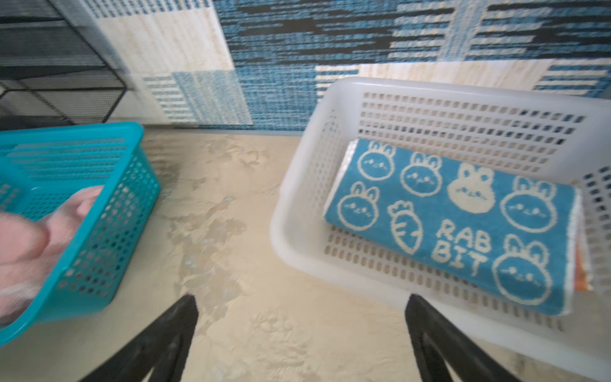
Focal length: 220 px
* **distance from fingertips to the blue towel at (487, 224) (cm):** 26.6
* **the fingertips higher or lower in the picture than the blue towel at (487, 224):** lower
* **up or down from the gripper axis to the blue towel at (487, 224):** down
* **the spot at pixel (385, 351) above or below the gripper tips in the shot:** below
